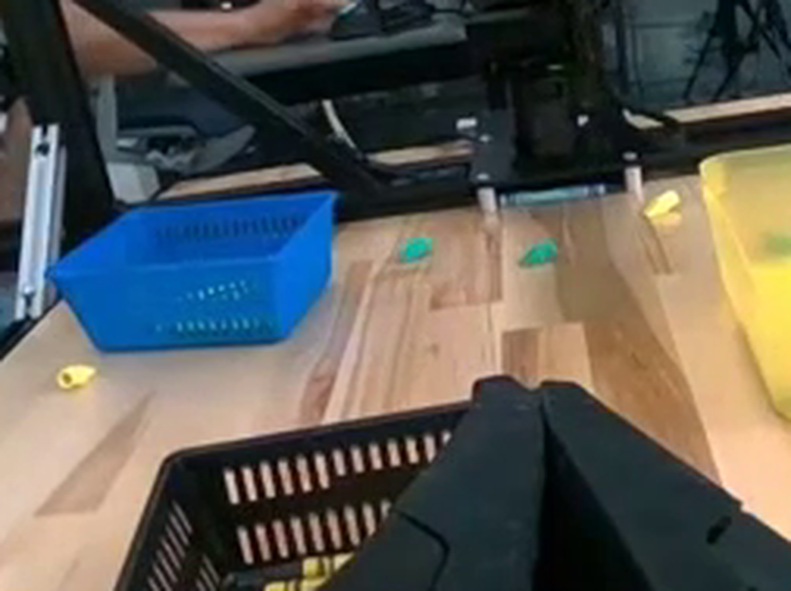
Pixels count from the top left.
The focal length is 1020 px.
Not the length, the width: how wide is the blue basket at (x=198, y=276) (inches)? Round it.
6
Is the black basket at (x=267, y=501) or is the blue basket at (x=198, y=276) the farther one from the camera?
blue basket
